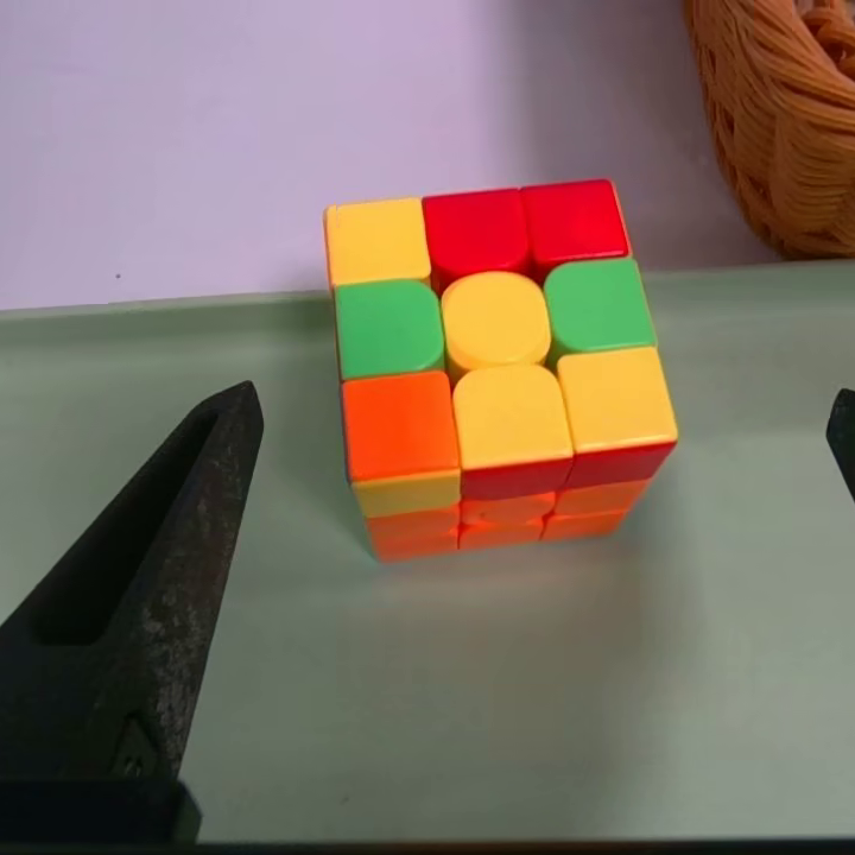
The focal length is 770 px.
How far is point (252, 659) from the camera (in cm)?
16.5
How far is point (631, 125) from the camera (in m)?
0.237
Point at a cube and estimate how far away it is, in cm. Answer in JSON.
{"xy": [501, 356], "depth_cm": 13.3}
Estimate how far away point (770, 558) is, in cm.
17.8
